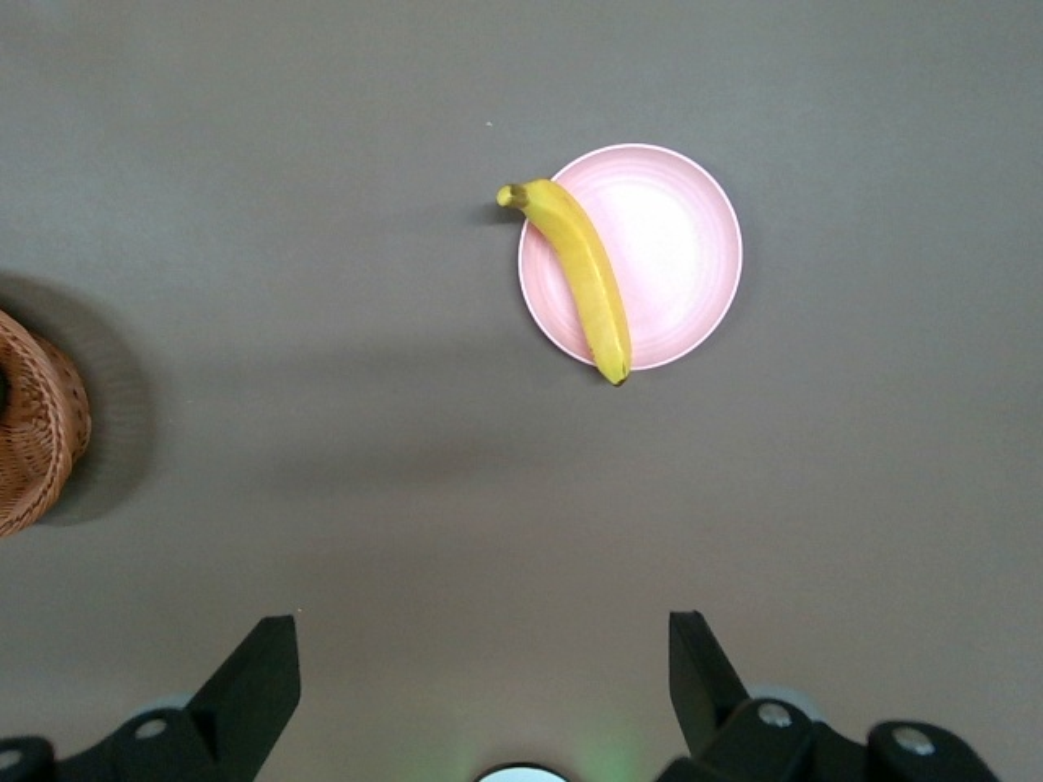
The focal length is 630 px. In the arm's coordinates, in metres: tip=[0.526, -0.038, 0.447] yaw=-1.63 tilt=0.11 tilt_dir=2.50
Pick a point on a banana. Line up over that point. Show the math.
Banana: pixel (548, 204)
Going straight down, the gripper lands at: (536, 359)
Offset right in the image ≈ 0.013 m
Offset up in the image ≈ 0.138 m
Image right, in the arm's axes = (cos(yaw), sin(yaw)) = (cos(-1.63), sin(-1.63)) = (-0.059, -0.998)
Image up, in the arm's axes = (-sin(yaw), cos(yaw)) = (0.998, -0.059)
Move = offset right × image right + offset up × image up = 0.013 × (-0.059, -0.998) + 0.138 × (0.998, -0.059) = (0.137, -0.021) m
New position = tip + move = (0.526, -0.038) + (0.137, -0.021) = (0.663, -0.059) m
Distance to move = √(0.137² + (-0.021)²) = 0.139 m
Lined up already (within 0.02 m)? 0.139 ≥ 0.02, so no
